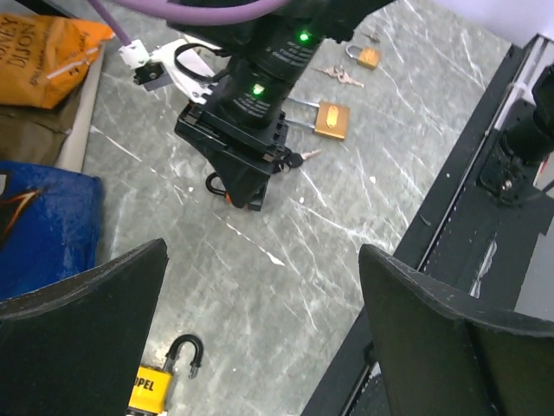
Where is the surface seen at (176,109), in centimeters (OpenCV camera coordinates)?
(-14.1, -14.2, 47.7)

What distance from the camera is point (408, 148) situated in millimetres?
493

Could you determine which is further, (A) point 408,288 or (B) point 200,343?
(B) point 200,343

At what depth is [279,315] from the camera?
1.248 ft

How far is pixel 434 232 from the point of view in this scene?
446 millimetres

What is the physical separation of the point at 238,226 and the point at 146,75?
0.635 feet

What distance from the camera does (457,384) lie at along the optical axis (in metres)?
0.068

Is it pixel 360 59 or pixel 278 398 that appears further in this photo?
pixel 360 59

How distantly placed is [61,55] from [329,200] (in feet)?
1.274

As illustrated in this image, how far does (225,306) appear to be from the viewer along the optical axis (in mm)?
378

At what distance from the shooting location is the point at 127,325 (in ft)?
0.367

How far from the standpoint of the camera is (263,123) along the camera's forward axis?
316 millimetres

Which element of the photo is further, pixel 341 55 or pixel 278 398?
pixel 341 55

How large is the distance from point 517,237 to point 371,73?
323 mm

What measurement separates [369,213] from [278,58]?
0.815 feet

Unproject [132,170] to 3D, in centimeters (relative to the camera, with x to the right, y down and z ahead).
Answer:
(-18.4, -5.1, 43.2)

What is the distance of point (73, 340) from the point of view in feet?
0.269

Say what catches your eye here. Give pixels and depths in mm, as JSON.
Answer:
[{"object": "black-headed key", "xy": [294, 158], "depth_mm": 461}, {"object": "small brass padlock", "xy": [368, 58], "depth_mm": 546}, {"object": "yellow padlock", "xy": [157, 381], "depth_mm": 319}]
